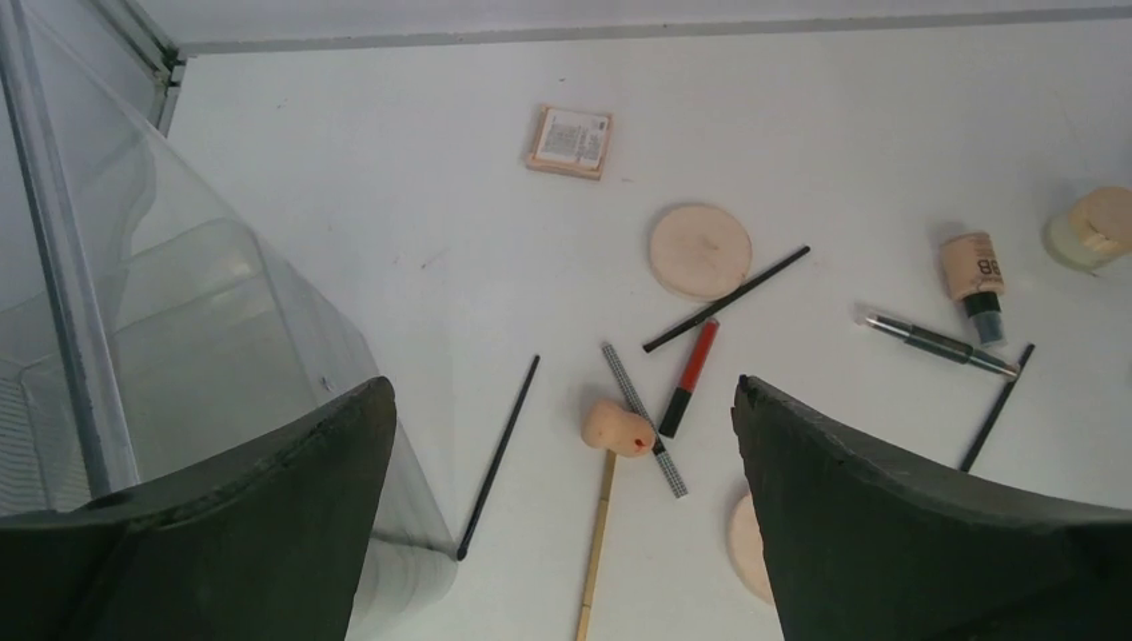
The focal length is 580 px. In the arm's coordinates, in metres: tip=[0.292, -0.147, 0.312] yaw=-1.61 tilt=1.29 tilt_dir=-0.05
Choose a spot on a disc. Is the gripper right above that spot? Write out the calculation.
Disc: at (701, 241)
Spot straight below the gripper: (565, 507)
Gap right in the picture ≈ 0.120 m
Gap up in the picture ≈ 0.217 m
Picture right, in the arm's axes = (cos(yaw), sin(yaw)) = (cos(-1.61), sin(-1.61)) = (-0.039, -0.999)
Picture up, in the arm's axes = (-sin(yaw), cos(yaw)) = (0.999, -0.039)
Move = gap right × picture right + gap up × picture up = 0.120 × (-0.039, -0.999) + 0.217 × (0.999, -0.039) = (0.212, -0.128) m
New position = tip + move = (0.292, -0.147) + (0.212, -0.128) = (0.504, -0.275) m
Distance to move = √(0.212² + (-0.128)²) = 0.248 m
Lined up (within 0.02 m)? 0.248 ≥ 0.02, so no
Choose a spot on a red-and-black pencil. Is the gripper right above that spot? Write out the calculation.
Red-and-black pencil: at (693, 367)
Spot straight below the gripper: (565, 507)
Gap right in the picture ≈ 0.103 m
Gap up in the picture ≈ 0.104 m
Picture right, in the arm's axes = (cos(yaw), sin(yaw)) = (cos(-1.61), sin(-1.61)) = (-0.039, -0.999)
Picture up, in the arm's axes = (-sin(yaw), cos(yaw)) = (0.999, -0.039)
Move = gap right × picture right + gap up × picture up = 0.103 × (-0.039, -0.999) + 0.104 × (0.999, -0.039) = (0.100, -0.107) m
New position = tip + move = (0.292, -0.147) + (0.100, -0.107) = (0.392, -0.254) m
Distance to move = √(0.100² + (-0.107)²) = 0.146 m
Lined up (within 0.02 m)? 0.146 ≥ 0.02, so no
